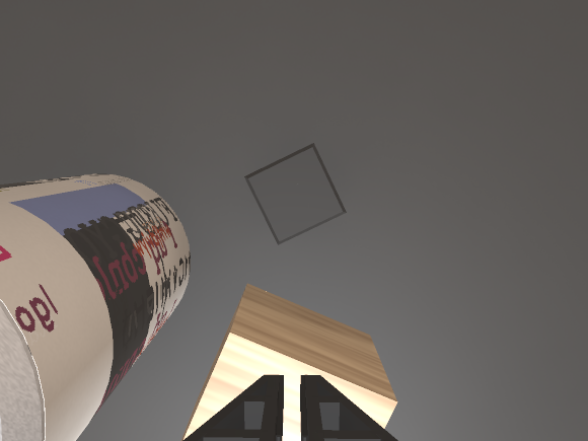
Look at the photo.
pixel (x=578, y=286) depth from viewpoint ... 197mm
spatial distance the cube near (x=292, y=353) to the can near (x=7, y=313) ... 88mm
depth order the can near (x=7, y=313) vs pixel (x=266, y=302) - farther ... pixel (x=266, y=302)
